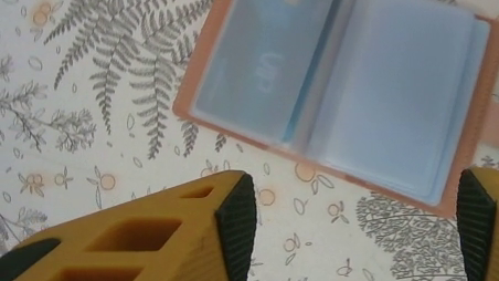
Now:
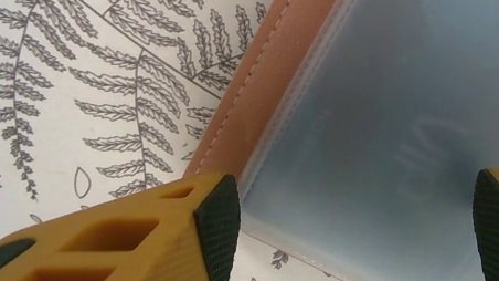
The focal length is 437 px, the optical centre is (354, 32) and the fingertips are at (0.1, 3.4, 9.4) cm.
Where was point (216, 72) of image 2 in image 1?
[186, 59]
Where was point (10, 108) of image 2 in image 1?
[103, 91]
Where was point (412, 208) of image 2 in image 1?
[266, 95]
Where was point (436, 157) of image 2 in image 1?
[271, 70]
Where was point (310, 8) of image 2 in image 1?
[217, 25]
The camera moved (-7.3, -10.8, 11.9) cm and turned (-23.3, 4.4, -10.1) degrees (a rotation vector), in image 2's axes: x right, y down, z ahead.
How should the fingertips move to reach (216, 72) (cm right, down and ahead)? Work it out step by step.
In image 1: (186, 59)
Lens distortion: small
Without the rotation = (186, 59) rotated by (23.3, -4.4, 10.1) degrees = (146, -164)
Disparity in y = -164 - 72 = -236 px
Pixels from centre = -164 - 32 = -196 px
Depth = (focal length * move down - pixels from centre * move ahead) / disparity = (437 * (-10.8) - (-196) * 11.9) / (-236) = (-4719.6 - (-2332.4)) / (-236) = -2387.2 / (-236) = 10.1 cm
Right of the camera = (x - centre x) * depth / focal length = (216 - 354) * 10.1 / 437 = -3.2 cm
Down from the camera = (y - centre y) * depth / focal length = (72 - 32) * 10.1 / 437 = 0.9 cm
From the fingertips = (right, down, depth) - fingertips = (-3.2, 0.9, 10.1) - (0.1, 3.4, 9.4) = (-3.3, -2.5, 0.7) cm
Is that point where the fingertips would close? no
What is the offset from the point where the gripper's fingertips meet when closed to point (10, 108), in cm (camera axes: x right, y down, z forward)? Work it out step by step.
In image 1: (103, 91)
Lens distortion: small
Without the rotation = (103, 91) rotated by (23.3, -4.4, 10.1) degrees = (51, -145)
Disparity in y = -145 - 108 = -253 px
Pixels from centre = -145 - 32 = -177 px
Depth = (focal length * move down - pixels from centre * move ahead) / disparity = (437 * (-10.8) - (-177) * 11.9) / (-253) = (-4719.6 - (-2106.3)) / (-253) = -2613.3 / (-253) = 10.3 cm
Right of the camera = (x - centre x) * depth / focal length = (10 - 354) * 10.3 / 437 = -8.1 cm
Down from the camera = (y - centre y) * depth / focal length = (108 - 32) * 10.3 / 437 = 1.8 cm
From the fingertips = (right, down, depth) - fingertips = (-8.1, 1.8, 10.3) - (0.1, 3.4, 9.4) = (-8.2, -1.6, 0.9) cm
Is that point where the fingertips would close? no
